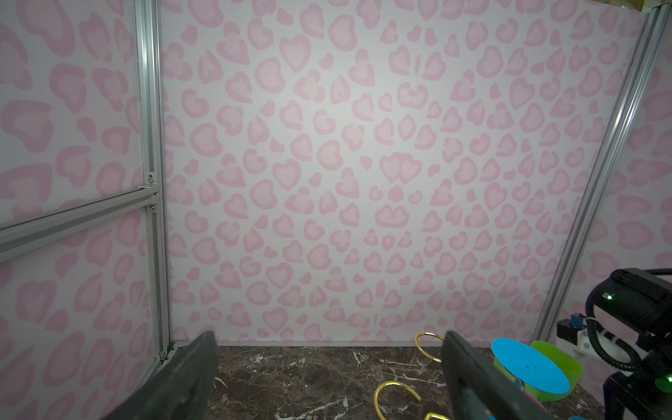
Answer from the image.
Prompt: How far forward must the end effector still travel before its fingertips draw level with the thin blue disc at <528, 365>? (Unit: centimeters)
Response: 12 cm

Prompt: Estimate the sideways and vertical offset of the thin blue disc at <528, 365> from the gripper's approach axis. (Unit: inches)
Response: Right: 10 in / down: 8 in

